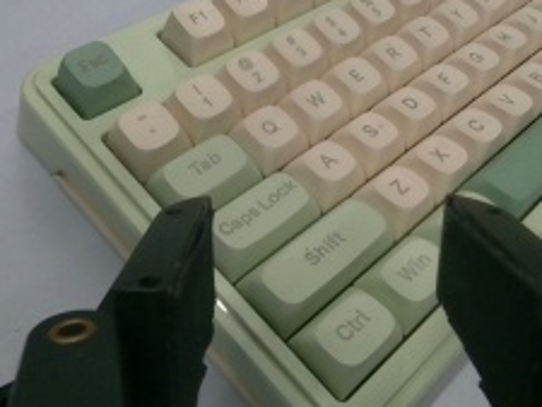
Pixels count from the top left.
(1) Which of the two, the keyboard at column 437, row 99 or point column 348, row 282, is further from the camera?
Solution: The keyboard at column 437, row 99, it's more distant.
(2) From where the camera sits, does point column 507, row 304 lie nearer than point column 119, row 189? Return a boolean.
Solution: True
(3) What's the depth of point column 451, row 189 in this frame?
Solution: Depth: 15.1 cm.
(4) Depth reading at point column 191, row 126?
Solution: I'd estimate 14.9 cm.
(5) How far is point column 374, row 160 from me, looking through this camera?
Solution: It's about 15.1 cm away.
(6) what depth is point column 80, row 18 at
Solution: 22.3 cm from the camera.
